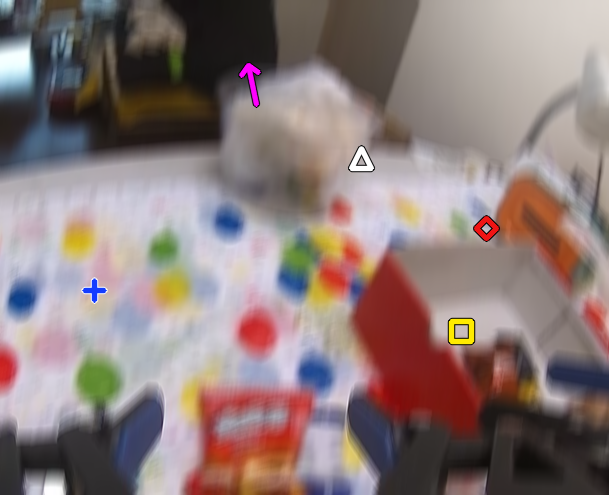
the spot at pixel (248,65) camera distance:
193.2 centimeters
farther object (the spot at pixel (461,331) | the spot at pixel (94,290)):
the spot at pixel (461,331)
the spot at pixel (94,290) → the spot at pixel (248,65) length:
179.8 centimeters
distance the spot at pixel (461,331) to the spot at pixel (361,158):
41.5 centimeters
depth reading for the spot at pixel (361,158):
80.1 centimeters
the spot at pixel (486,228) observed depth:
73.6 centimeters
